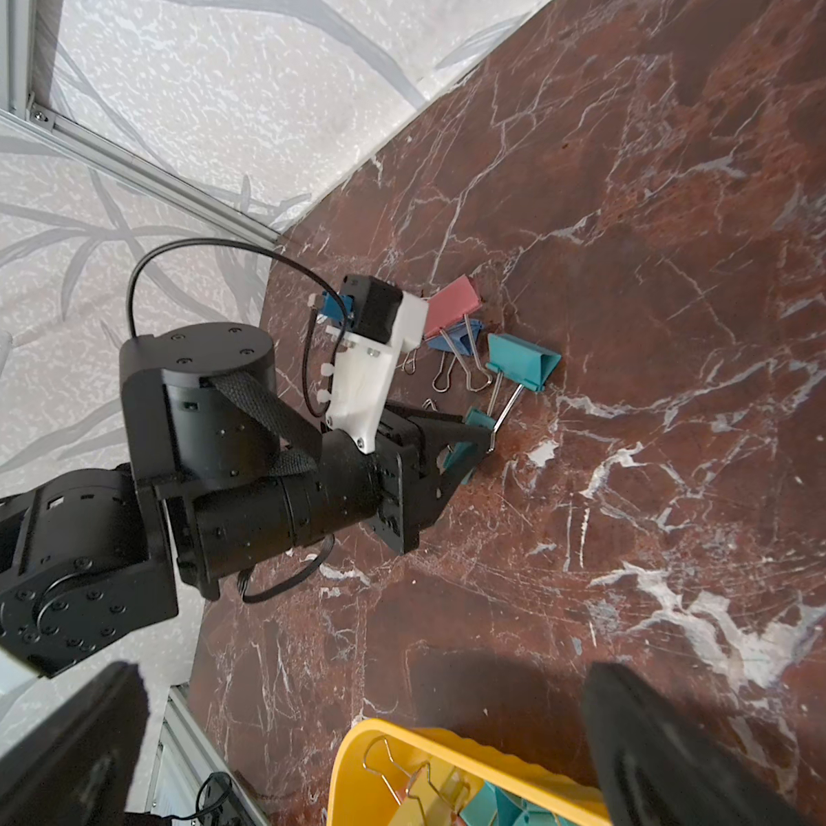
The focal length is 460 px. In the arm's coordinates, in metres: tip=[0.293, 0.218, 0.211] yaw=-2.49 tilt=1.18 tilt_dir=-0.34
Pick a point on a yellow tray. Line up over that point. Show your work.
Yellow tray: at (577, 798)
Where the gripper would land: (733, 661)
Gap right in the picture ~ -0.052 m
Gap up in the picture ~ -0.050 m
Picture right, in the arm's axes = (cos(yaw), sin(yaw)) = (cos(-2.49), sin(-2.49)) = (-0.795, -0.606)
Picture up, in the arm's axes = (-sin(yaw), cos(yaw)) = (0.606, -0.795)
Move = gap right * picture right + gap up * picture up = -0.052 * (-0.795, -0.606) + (-0.050) * (0.606, -0.795) = (0.011, 0.071) m
Target = tip + move = (0.293, 0.218) + (0.011, 0.071) = (0.304, 0.289) m
Distance to move = sqrt(0.011**2 + 0.071**2) = 0.072 m
Lined up before moving (within 0.02 m)? 0.072 >= 0.02, so no
